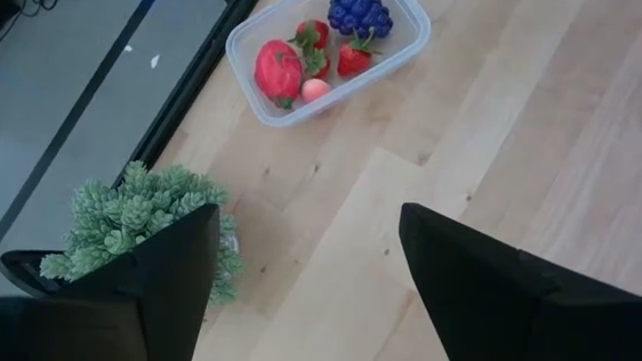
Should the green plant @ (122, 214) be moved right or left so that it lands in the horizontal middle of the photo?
right

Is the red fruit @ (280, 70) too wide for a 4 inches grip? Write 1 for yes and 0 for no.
0

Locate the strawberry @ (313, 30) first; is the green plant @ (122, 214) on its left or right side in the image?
left

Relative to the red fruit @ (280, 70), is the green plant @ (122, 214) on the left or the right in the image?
left

